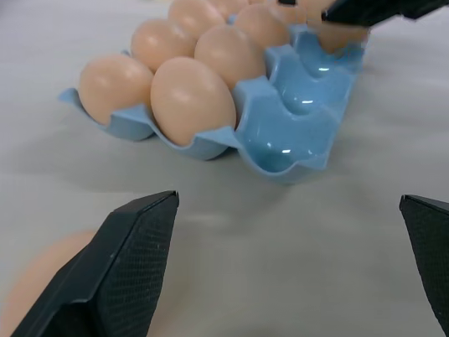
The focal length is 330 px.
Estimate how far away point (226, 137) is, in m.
0.155
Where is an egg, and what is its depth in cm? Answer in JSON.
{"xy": [115, 81], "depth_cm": 16.5}
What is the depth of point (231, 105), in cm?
17.1
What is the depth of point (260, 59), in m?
0.199
